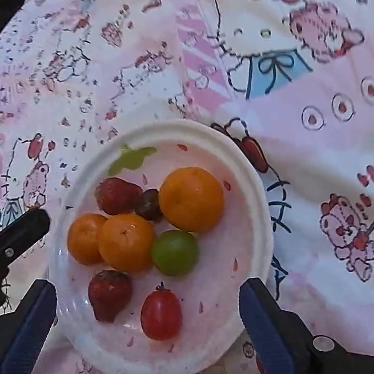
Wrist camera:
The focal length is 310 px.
**The red cherry tomato at <160, 313> — how wide is it in reality?
[1] 3 cm [2] 6 cm**
[1] 3 cm

**which is deeper the dark grape at <148, 205> or the red cherry tomato at <160, 313>
[1] the dark grape [2] the red cherry tomato**
[1] the dark grape

